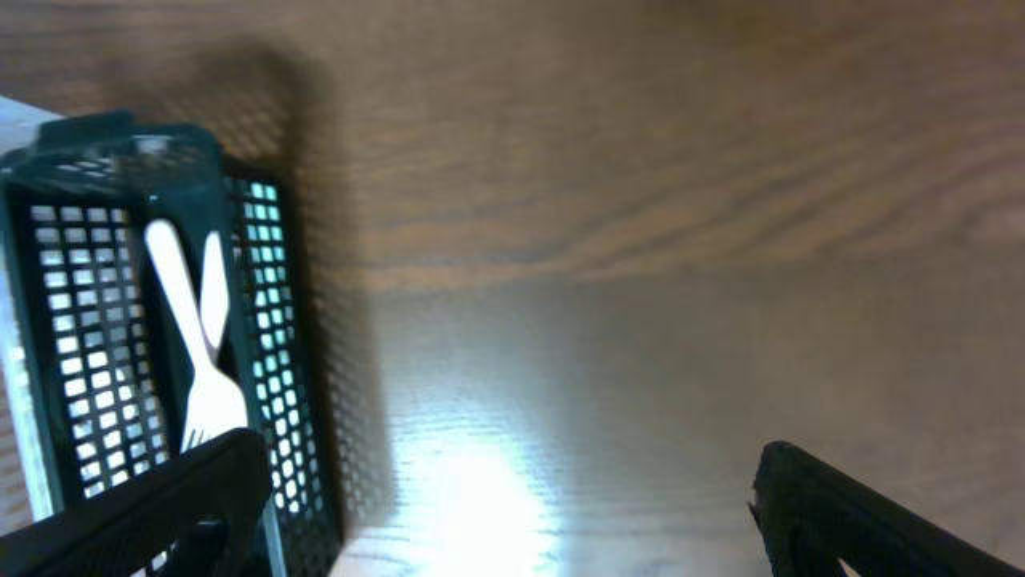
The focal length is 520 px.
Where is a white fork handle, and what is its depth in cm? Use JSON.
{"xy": [162, 238], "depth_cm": 33.8}
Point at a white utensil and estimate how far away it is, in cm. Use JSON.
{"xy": [215, 415], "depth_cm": 33.6}
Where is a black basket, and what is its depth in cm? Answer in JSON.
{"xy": [108, 175], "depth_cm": 29.4}
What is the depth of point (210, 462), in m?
0.083
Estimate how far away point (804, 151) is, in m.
0.294
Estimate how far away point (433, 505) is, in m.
0.342
